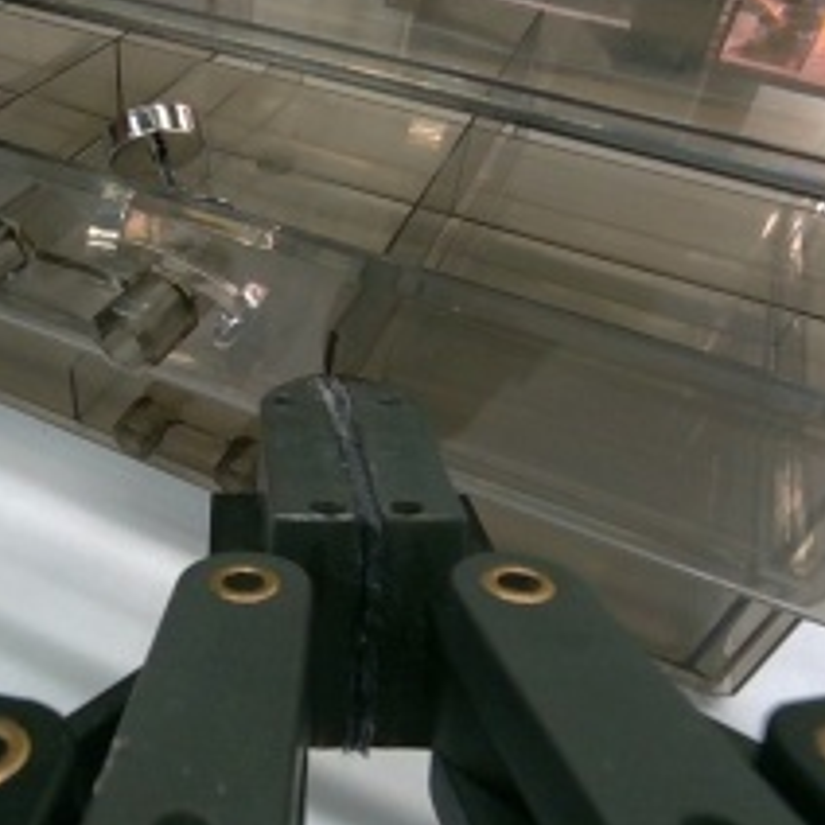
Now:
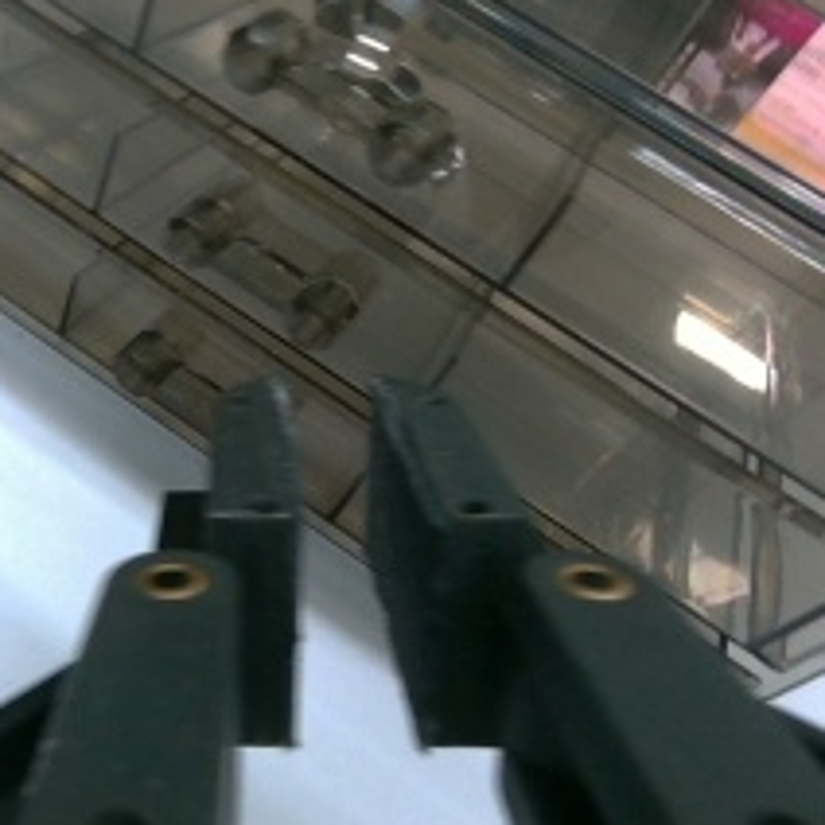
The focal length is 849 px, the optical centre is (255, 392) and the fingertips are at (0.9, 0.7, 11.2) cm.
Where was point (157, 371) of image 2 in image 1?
[152, 433]
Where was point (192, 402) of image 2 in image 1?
[196, 450]
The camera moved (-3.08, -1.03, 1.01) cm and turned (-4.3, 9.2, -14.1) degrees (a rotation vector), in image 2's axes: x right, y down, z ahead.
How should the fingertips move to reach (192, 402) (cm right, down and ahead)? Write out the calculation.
Same point in image 1: (196, 450)
Lens distortion: small
With the camera's turn undone = (196, 450) rotated by (4.3, -9.2, 14.1) degrees = (53, 354)
Disparity in x = 53 - 192 = -139 px
Pixels from centre = 53 - 255 = -202 px
Depth = (focal length * move right - pixels from centre * move ahead) / disparity = (849 * (-3.08) - (-202) * 1.01) / (-139) = (-2614.92 - (-204.02)) / (-139) = -2410.9 / (-139) = 17.3 cm
Right of the camera = (x - centre x) * depth / focal length = (192 - 255) * 17.3 / 849 = -1.3 cm
Down from the camera = (y - centre y) * depth / focal length = (402 - 392) * 17.3 / 849 = 0.2 cm
From the fingertips = (right, down, depth) - fingertips = (-1.3, 0.2, 17.3) - (0.9, 0.7, 11.2) = (-2.2, -0.5, 6.1) cm
If I closed now, would that point be between the fingertips? no
